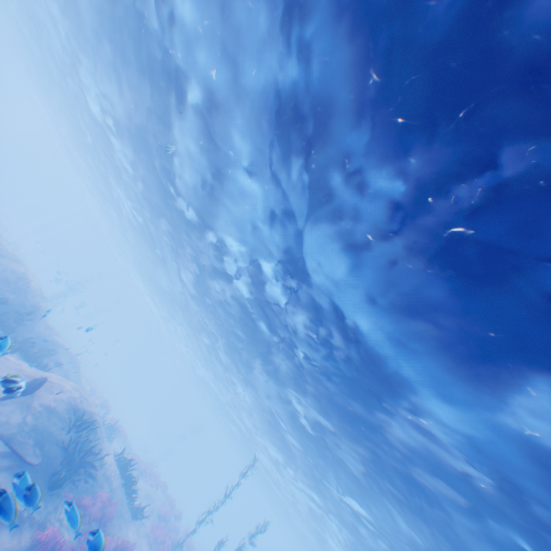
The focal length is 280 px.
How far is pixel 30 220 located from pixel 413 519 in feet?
335

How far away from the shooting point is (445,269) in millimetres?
6801

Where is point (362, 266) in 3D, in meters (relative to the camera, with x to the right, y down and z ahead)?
(2.79, -0.29, 8.78)

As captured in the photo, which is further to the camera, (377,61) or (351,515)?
(351,515)

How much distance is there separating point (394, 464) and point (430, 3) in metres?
15.7

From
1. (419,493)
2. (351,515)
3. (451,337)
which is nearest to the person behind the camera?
(451,337)

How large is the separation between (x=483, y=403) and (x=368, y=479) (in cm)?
1097

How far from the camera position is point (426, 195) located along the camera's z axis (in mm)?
6363

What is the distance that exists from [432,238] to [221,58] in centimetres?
911

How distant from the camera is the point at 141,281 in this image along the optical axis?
170 ft

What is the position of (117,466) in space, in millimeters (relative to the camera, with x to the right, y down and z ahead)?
(-8938, 10788, 15586)

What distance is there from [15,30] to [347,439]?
2407 inches

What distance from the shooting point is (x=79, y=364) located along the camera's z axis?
21844 millimetres

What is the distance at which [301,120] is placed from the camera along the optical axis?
26.6 ft

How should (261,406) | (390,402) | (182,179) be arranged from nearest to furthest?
1. (390,402)
2. (182,179)
3. (261,406)

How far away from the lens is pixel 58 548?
8.93m

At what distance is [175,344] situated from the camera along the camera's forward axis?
2202 inches

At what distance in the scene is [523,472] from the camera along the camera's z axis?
25.1ft

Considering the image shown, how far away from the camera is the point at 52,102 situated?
39.9 m

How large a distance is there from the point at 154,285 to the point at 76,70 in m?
26.9

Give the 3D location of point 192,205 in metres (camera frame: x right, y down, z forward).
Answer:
(-5.17, -4.37, 17.16)

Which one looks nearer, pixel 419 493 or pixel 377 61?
pixel 377 61
